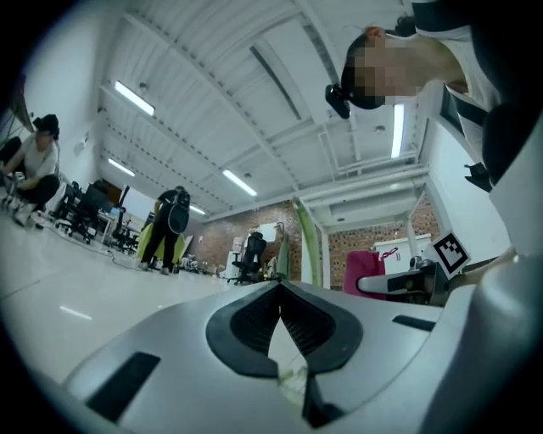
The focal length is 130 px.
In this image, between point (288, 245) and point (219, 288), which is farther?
point (288, 245)

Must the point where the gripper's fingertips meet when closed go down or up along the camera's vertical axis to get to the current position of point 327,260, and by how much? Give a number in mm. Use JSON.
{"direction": "down", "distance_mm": 352}

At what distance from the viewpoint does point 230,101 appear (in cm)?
175.3

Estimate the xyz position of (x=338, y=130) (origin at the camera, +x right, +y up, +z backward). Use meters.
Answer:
(1.291, 1.792, -2.223)

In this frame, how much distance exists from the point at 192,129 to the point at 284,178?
2.742 metres

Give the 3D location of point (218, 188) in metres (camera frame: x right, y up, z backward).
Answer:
(-2.137, 1.037, -4.403)

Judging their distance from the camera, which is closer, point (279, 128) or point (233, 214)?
point (279, 128)

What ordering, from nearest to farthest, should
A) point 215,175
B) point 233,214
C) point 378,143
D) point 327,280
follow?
point 327,280, point 378,143, point 215,175, point 233,214

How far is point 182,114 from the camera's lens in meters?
1.957

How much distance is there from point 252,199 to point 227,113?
3.083 meters

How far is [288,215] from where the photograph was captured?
3.657m

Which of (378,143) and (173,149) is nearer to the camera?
(378,143)

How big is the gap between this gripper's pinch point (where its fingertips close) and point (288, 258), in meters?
2.818

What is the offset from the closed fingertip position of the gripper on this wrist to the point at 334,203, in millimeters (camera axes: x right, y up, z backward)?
(354, 135, -650)

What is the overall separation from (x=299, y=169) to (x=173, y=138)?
336.6cm

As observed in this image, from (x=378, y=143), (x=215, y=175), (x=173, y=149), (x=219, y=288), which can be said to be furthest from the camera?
(x=215, y=175)

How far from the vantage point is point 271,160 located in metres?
3.143

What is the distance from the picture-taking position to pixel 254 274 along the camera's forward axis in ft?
9.210

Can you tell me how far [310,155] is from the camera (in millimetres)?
2895

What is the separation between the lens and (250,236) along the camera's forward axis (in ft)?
8.838

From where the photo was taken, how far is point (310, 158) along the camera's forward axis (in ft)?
9.776

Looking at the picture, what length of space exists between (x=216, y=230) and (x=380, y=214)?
574.2cm

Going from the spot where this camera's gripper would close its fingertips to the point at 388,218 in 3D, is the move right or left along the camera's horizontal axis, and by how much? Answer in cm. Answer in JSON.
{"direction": "right", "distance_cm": 90.3}

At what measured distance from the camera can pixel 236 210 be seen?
5.131 meters

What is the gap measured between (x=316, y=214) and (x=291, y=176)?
2.770 metres

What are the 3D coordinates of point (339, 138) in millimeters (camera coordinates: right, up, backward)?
(1370, 1709, -2376)

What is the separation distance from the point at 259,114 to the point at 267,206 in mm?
2729
